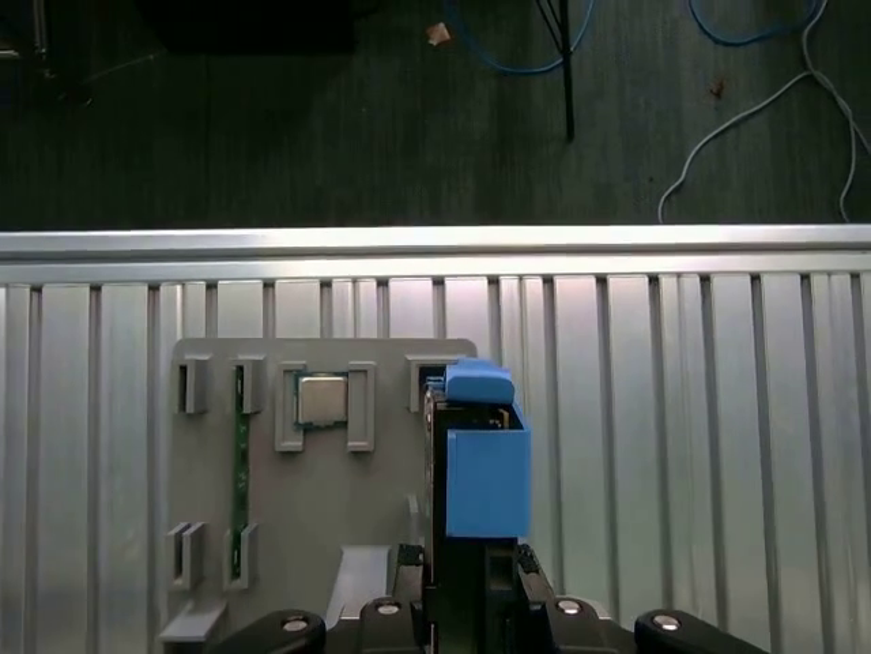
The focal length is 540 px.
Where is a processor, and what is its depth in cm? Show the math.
Pixel: (323, 401)
Edge pixels: (321, 374), (321, 425)
Size in pixels = 425 - 374 = 51 px
Real size ~ 3.4 cm
Distance from the camera = focal length * real size / size in pixels = 540 * 3.4 / 51 = 36.0 cm
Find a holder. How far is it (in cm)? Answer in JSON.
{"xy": [328, 547], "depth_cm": 36.0}
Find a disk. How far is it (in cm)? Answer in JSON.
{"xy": [483, 470], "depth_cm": 12.3}
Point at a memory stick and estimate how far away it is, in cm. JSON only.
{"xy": [241, 465], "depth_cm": 34.5}
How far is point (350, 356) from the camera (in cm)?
36.7
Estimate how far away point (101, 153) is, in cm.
118.0
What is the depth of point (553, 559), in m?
0.377
